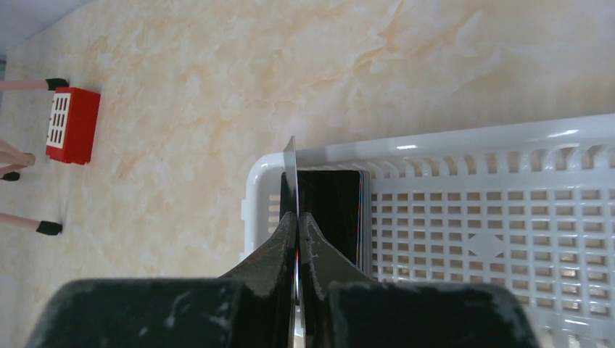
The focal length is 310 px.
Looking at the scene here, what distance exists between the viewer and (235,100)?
0.281 meters

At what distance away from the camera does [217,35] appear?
30.1cm

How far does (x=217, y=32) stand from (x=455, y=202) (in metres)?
0.262

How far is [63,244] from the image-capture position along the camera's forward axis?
45.3 cm

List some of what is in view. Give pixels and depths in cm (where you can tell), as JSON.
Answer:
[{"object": "thin credit card", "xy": [291, 170]}, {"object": "white slotted tray", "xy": [471, 141], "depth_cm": 13.9}]

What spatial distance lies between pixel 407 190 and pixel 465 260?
4.9cm

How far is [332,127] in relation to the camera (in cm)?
22.4

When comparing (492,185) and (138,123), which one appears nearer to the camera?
(492,185)

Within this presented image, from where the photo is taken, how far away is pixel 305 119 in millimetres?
237

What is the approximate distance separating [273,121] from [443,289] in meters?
0.232

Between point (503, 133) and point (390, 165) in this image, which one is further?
point (390, 165)

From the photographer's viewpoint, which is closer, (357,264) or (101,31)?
(357,264)

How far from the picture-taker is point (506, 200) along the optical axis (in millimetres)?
160

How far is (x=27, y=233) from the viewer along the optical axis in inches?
21.11

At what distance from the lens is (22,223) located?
0.430m

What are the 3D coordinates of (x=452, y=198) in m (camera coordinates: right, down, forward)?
(0.081, 0.012, 0.174)

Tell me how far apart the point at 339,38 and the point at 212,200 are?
0.175 metres

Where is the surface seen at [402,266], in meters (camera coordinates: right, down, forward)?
(0.056, 0.053, 0.185)
